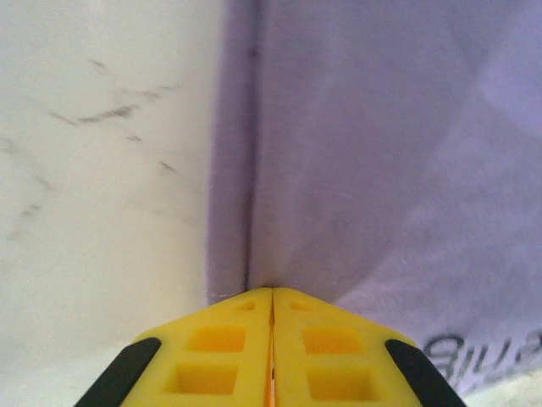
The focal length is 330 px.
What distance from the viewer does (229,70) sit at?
8.2 cm

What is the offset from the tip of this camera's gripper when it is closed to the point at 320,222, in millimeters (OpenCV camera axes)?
(15, -23, 8)

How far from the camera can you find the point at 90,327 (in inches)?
3.34

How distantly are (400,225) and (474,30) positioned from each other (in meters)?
0.067

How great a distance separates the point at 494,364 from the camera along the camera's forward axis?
0.165 m

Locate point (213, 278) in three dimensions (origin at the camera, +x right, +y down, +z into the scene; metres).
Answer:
(-0.016, 0.022, 0.094)

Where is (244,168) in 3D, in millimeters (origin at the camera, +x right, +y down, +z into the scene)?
(-7, -9, 90)

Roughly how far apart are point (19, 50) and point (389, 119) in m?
0.096

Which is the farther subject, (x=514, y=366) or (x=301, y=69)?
(x=514, y=366)

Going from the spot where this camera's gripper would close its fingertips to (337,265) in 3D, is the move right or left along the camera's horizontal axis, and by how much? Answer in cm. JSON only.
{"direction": "right", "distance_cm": 2.2}

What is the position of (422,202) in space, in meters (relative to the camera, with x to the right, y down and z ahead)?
(0.054, 0.000, 0.117)

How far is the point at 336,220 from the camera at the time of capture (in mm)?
106

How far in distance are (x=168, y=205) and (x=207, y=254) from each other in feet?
0.059

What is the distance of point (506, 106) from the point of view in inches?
4.58

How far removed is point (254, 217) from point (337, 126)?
1.42 inches

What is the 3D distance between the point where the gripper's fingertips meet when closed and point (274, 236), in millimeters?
20

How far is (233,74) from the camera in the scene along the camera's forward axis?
0.272ft

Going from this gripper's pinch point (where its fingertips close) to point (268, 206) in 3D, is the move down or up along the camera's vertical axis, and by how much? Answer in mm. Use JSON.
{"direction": "up", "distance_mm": 28}

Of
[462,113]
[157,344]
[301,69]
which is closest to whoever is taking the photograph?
[157,344]

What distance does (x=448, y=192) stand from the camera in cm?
12.1

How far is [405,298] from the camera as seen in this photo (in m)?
0.129

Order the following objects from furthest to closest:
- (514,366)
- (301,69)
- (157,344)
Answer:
1. (514,366)
2. (301,69)
3. (157,344)

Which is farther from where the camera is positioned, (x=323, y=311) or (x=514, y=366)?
(x=514, y=366)

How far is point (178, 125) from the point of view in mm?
81

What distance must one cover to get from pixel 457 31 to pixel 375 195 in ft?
0.187

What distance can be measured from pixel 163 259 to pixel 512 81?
128 millimetres

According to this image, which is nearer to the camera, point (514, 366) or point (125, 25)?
point (125, 25)
